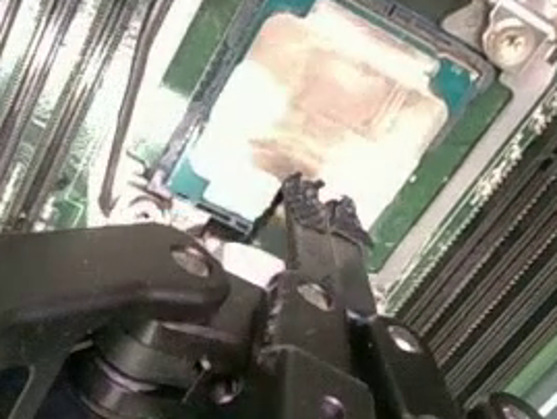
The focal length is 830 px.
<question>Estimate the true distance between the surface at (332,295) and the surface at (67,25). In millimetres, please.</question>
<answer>79 mm</answer>
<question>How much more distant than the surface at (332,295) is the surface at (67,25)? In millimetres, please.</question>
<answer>35 mm</answer>
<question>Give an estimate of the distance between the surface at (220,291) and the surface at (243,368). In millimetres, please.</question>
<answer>11 mm</answer>
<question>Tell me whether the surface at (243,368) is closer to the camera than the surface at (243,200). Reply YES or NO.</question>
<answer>YES</answer>
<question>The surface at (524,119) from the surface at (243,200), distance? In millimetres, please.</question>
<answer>62 mm</answer>
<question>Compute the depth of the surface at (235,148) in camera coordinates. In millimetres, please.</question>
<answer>172 mm</answer>
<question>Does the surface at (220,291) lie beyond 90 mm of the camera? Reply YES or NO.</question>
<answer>YES</answer>
